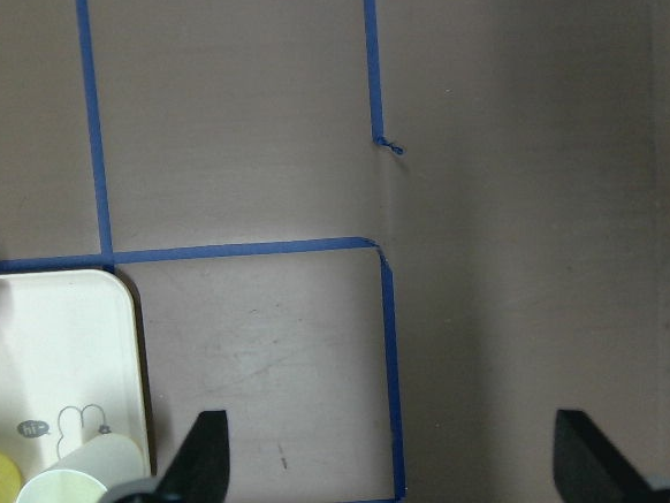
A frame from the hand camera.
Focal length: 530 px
**Question:** how far is the cup @ 107,462 off the gripper centerline, left or right?
**Answer:** Left by 21.1 centimeters.

**Question:** Per the end effector's camera, does it need to go up or down to point at the cup @ 107,462?
**Answer:** Down.

**Question:** Along the approach direction, how far is the cup @ 107,462 past the fingertips?
**Answer:** 25.1 centimeters.

